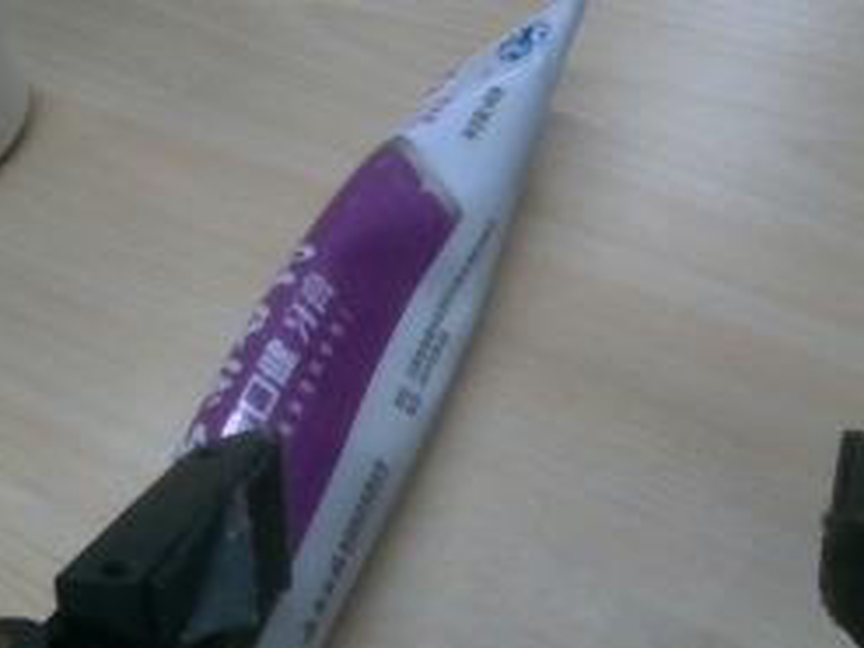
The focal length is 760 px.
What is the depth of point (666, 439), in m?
0.15
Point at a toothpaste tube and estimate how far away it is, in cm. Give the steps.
Location: (341, 366)
Edges: (226, 364), (414, 456)
Size in the image = √((414 − 226)² + (456 − 364)²) = 209 px
Actual size ≈ 3.5 cm
Depth = focal length × actual size / size in the image = 760 × 3.5 / 209 = 12.7 cm
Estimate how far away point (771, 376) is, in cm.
15.6
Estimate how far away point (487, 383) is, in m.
0.16
